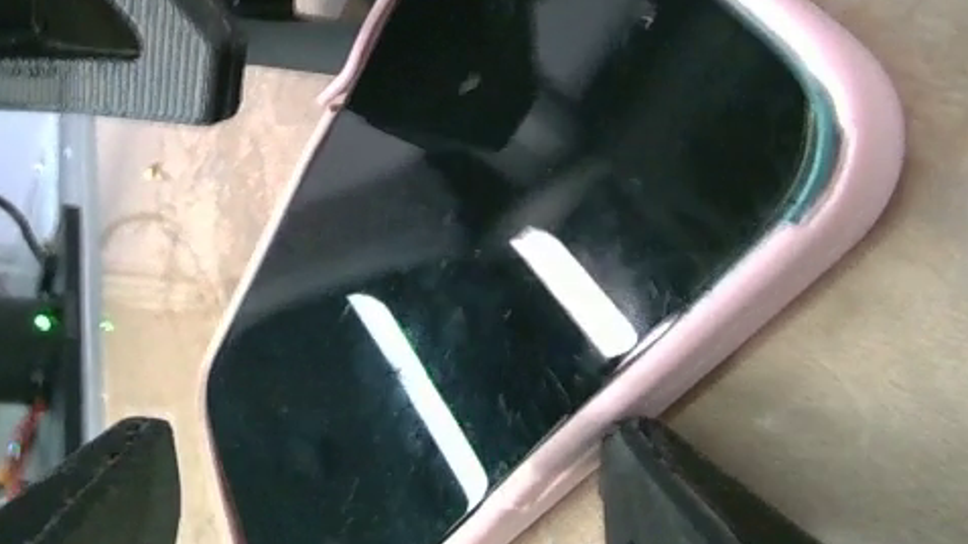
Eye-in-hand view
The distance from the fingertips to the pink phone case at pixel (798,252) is 0.05 meters.
